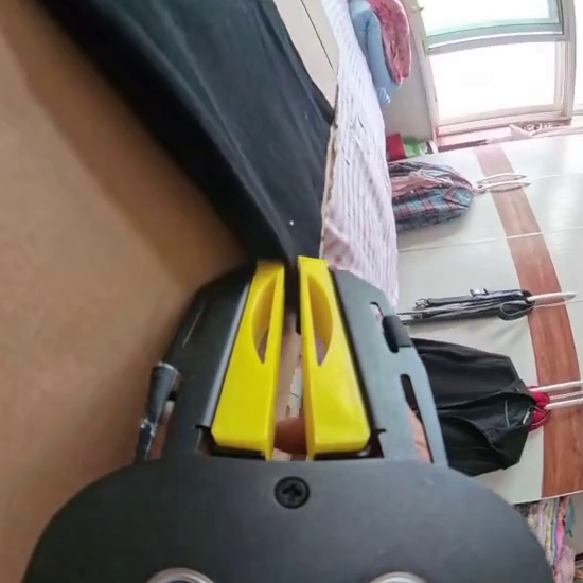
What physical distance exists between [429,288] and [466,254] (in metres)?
0.384

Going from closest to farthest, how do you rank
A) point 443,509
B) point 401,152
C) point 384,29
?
point 443,509, point 384,29, point 401,152

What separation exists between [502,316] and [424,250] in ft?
2.416

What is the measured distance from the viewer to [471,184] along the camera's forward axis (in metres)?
2.034

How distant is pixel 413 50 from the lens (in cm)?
198.8

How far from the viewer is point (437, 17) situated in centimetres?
178.7

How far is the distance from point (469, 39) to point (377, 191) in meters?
2.633

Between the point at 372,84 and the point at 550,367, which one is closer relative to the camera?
the point at 550,367

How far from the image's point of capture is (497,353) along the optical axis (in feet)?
4.900

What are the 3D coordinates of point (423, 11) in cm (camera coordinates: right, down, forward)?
(122.0, -250.6, 175.8)

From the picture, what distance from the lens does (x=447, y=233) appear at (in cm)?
200.8

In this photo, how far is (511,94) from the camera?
7.252ft

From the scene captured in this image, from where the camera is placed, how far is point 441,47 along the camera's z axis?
6.596ft

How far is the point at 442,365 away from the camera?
59.69 inches

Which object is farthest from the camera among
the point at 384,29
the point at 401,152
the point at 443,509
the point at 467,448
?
the point at 401,152

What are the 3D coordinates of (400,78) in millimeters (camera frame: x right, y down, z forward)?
(834, -1589, 1792)

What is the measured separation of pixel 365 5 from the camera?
1.358m

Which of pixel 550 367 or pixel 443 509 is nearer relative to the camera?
pixel 443 509

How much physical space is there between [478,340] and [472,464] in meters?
0.735

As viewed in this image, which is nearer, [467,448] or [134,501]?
[134,501]

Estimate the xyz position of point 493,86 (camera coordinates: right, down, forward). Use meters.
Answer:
(2.164, -2.105, 2.214)

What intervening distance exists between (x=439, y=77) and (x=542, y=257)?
2109 millimetres

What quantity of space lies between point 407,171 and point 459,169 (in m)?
0.576
